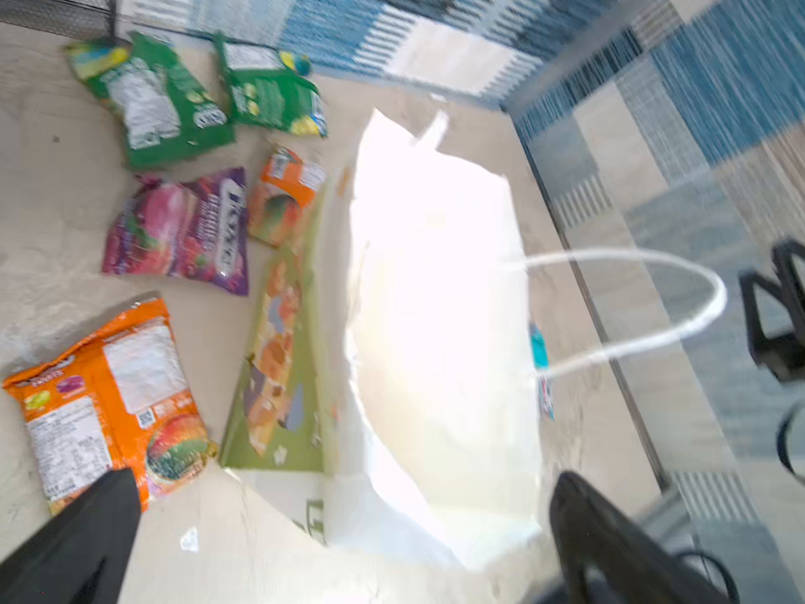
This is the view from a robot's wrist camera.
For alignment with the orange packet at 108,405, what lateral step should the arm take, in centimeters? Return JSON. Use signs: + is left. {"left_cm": 18.5}
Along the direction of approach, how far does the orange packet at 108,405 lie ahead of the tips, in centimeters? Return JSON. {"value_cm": 19.8}
